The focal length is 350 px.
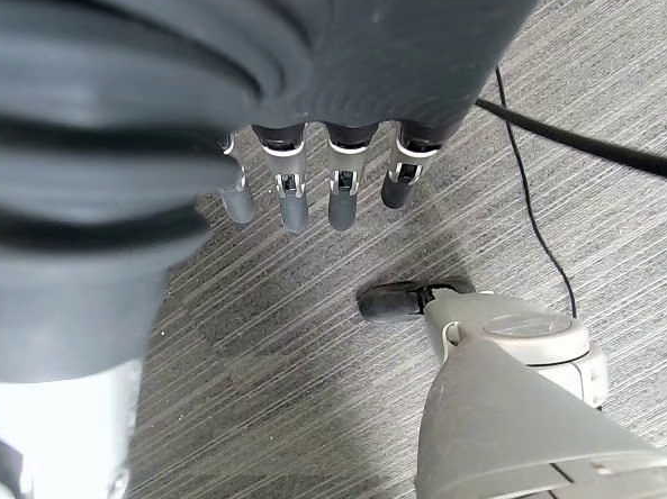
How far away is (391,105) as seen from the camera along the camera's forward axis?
9.2 centimetres

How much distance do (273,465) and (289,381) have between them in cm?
17.0

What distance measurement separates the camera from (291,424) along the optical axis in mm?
638

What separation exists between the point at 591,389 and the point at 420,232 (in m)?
0.38

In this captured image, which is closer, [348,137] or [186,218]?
[186,218]

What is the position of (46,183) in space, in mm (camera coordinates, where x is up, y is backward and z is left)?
(9, -45, 38)

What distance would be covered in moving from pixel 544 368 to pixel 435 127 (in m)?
0.21

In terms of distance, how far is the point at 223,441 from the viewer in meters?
0.66

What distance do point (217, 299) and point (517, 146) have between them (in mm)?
567

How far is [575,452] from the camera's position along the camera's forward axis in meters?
0.11

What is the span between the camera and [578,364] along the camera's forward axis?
0.25 metres

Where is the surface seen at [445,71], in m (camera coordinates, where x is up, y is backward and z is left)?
(0.039, -0.082, -0.024)

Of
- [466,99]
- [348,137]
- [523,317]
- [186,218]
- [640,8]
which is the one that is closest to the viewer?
[186,218]

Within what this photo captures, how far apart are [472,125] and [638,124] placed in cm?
23.1

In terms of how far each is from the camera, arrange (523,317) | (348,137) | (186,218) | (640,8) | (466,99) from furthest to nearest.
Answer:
(640,8) > (523,317) > (348,137) > (466,99) > (186,218)

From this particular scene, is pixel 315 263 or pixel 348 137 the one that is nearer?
pixel 348 137

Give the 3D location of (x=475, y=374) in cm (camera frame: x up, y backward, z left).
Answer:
(-7.3, -20.4, -8.1)

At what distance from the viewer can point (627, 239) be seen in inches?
22.25

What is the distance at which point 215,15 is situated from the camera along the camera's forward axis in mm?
52

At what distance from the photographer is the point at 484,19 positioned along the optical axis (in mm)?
70

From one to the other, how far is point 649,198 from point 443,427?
1.967 ft

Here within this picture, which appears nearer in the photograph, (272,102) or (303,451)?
(272,102)

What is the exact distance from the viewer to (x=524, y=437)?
12.9 cm
